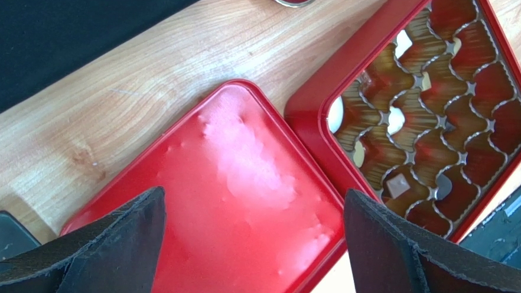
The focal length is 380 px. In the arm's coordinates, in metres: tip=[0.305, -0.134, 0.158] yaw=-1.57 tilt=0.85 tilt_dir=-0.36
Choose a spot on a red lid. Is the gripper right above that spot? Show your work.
Red lid: at (254, 246)
Going straight down, the gripper lands at: (181, 158)
Offset right in the picture: about 0.061 m
Offset up in the picture: about -0.076 m
Picture right, in the arm's axes = (cos(yaw), sin(yaw)) = (cos(-1.57), sin(-1.57)) = (0.001, -1.000)
Picture up, in the arm's axes = (-sin(yaw), cos(yaw)) = (1.000, 0.001)
Move = offset right * picture right + offset up * picture up = 0.061 * (0.001, -1.000) + (-0.076) * (1.000, 0.001) = (-0.076, -0.061) m
New position = tip + move = (0.305, -0.134) + (-0.076, -0.061) = (0.229, -0.195) m
Length of the move = sqrt((-0.076)^2 + (-0.061)^2) = 0.097 m
Lined up (within 0.02 m)? 0.097 >= 0.02, so no
